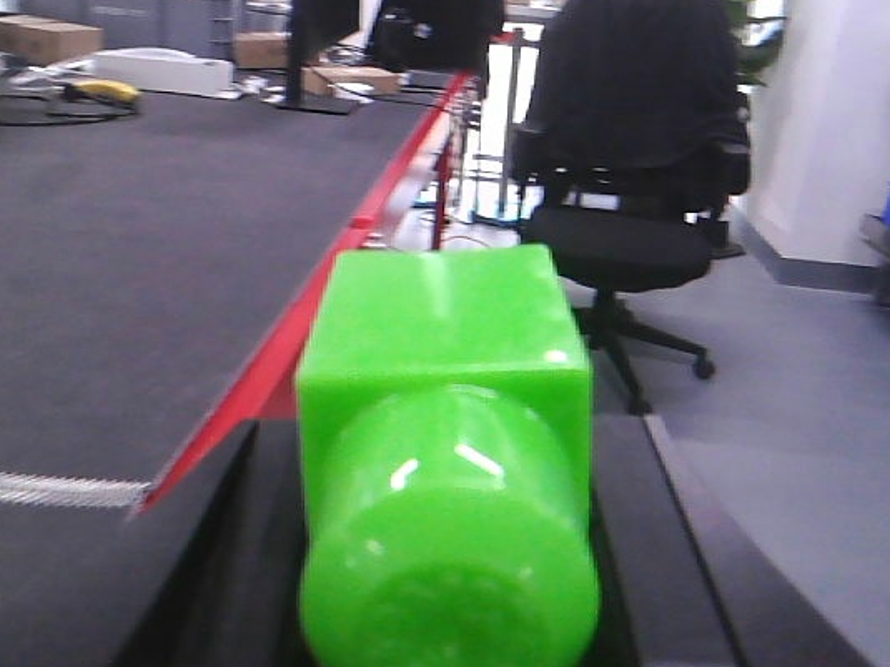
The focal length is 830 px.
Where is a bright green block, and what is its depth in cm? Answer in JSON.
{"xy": [445, 373], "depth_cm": 8.9}
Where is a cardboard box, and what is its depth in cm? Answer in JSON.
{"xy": [263, 49], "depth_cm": 238.8}
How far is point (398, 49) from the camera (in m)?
2.36
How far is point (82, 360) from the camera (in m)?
0.72
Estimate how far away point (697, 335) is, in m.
2.70
